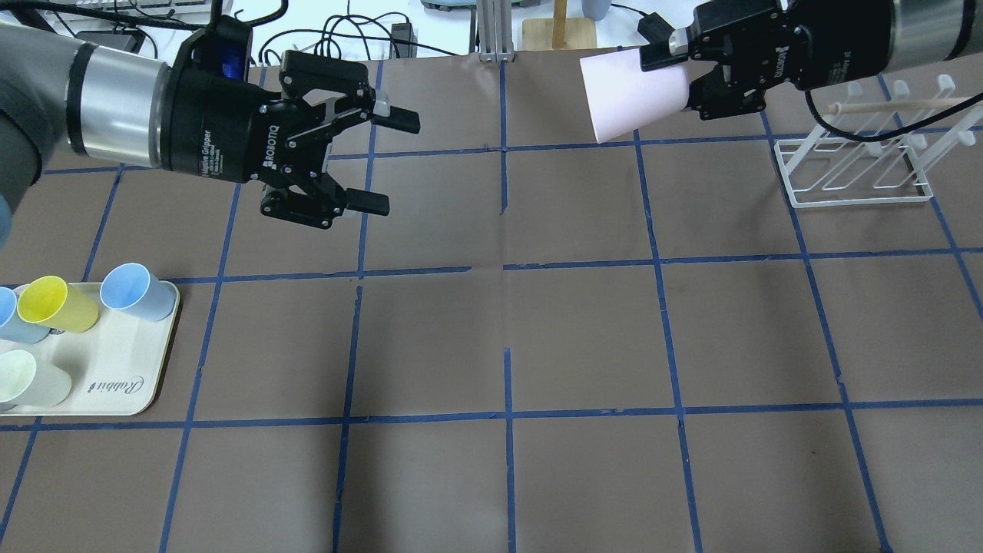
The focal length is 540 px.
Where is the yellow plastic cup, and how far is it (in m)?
(47, 300), 0.859 m
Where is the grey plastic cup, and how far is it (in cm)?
(52, 385), 80.7 cm
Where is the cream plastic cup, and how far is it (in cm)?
(18, 368), 80.4 cm
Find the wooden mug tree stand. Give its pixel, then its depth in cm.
(557, 31), 114.1 cm
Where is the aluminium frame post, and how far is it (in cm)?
(494, 17), 97.2 cm
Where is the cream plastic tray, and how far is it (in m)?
(115, 365), 0.842 m
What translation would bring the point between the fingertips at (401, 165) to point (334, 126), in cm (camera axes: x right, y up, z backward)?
-3.8, 1.6, 5.9
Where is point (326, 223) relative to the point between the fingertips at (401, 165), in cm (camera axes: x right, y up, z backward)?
-6.9, -4.7, -1.9
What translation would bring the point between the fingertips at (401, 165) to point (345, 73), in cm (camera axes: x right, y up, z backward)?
-2.9, 5.3, 6.4
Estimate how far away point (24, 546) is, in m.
0.744
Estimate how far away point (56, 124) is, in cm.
33.4
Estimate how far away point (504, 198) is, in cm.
94.1
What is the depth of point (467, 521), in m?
0.727
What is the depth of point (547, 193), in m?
0.939
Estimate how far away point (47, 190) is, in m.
0.996
